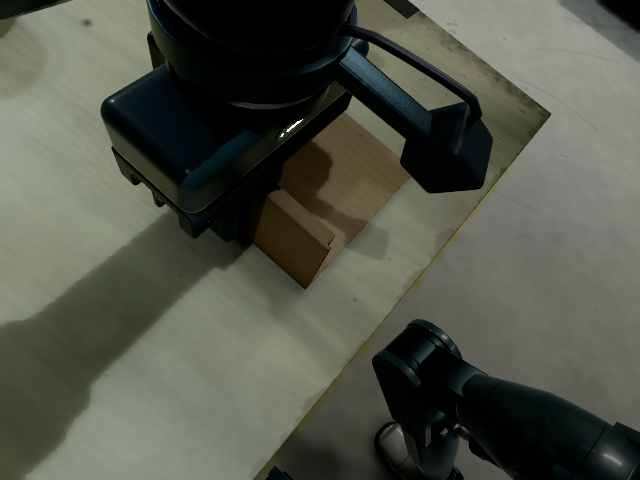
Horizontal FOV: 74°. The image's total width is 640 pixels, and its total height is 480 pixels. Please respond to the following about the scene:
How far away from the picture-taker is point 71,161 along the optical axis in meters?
0.292

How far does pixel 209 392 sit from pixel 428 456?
59.4 centimetres

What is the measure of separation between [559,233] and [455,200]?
3.881 ft

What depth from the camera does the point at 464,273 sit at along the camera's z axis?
1.207 meters

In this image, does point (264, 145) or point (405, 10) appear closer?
point (264, 145)

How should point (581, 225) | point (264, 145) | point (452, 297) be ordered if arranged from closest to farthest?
1. point (264, 145)
2. point (452, 297)
3. point (581, 225)

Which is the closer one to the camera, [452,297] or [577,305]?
[452,297]

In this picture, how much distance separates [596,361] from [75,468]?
52.64 inches

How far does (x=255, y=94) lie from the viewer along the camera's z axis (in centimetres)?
13.3

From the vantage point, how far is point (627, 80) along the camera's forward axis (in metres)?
1.728

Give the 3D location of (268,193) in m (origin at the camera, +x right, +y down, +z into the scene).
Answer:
(-0.028, -0.025, 0.228)

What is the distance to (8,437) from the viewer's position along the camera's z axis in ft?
0.736

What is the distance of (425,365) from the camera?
0.598 meters

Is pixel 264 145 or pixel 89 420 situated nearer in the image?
pixel 264 145

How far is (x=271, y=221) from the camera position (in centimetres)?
24.6

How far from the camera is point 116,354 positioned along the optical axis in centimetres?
25.1

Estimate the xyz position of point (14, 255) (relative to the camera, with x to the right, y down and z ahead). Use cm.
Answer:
(-18.9, 1.0, 26.1)

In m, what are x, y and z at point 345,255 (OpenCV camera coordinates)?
(0.019, 0.011, 0.307)

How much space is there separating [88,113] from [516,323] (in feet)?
3.851

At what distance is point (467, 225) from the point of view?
127.6cm

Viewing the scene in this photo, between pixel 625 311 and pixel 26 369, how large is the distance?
150.6 centimetres

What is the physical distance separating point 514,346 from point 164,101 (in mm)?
1206

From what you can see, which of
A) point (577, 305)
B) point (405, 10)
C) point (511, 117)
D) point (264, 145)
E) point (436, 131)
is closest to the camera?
point (436, 131)
